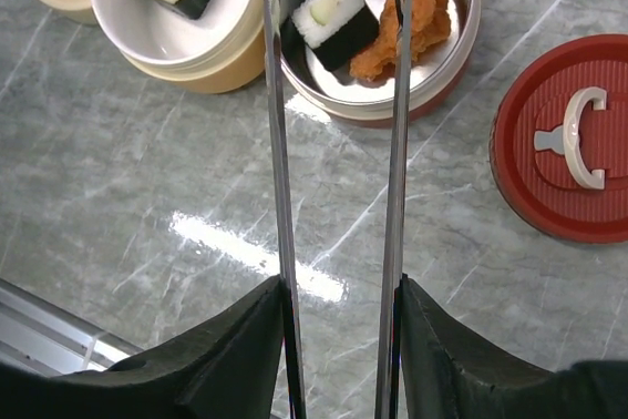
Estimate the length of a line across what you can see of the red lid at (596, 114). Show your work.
Physical span ≈ 11.3 cm
Edge pixels: (596, 36), (596, 242)
Span in the image = 242 - 36 = 206 px
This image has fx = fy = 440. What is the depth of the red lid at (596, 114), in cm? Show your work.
Depth = focal length * physical span / span in the image = 440 * 11.3 / 206 = 24.1 cm
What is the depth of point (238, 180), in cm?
30.2
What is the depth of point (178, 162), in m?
0.311
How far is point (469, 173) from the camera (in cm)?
27.0
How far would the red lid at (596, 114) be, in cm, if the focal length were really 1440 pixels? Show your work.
Depth = focal length * physical span / span in the image = 1440 * 11.3 / 206 = 79.0 cm
